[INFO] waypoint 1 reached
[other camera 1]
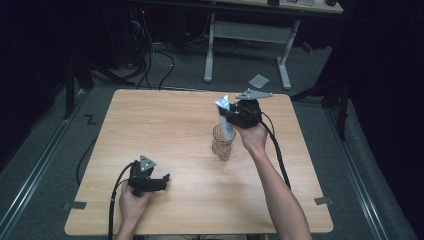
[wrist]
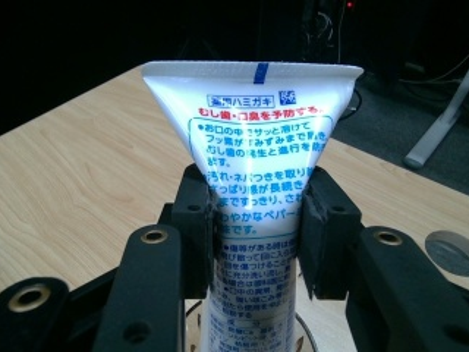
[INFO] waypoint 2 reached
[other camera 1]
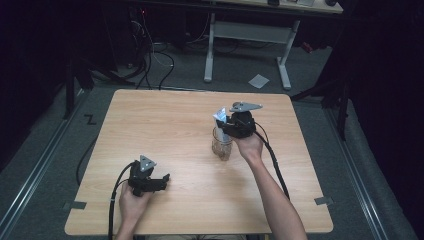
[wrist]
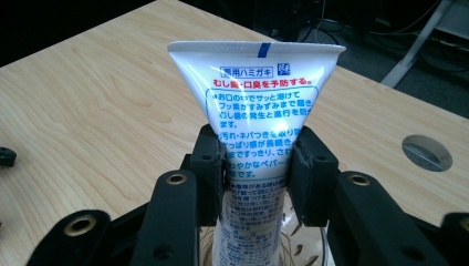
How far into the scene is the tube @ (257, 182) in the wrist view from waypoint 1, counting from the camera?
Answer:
9 cm
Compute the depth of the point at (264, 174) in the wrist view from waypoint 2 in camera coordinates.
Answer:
9 cm
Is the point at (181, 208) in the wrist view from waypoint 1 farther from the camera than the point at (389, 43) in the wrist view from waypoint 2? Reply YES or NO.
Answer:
NO
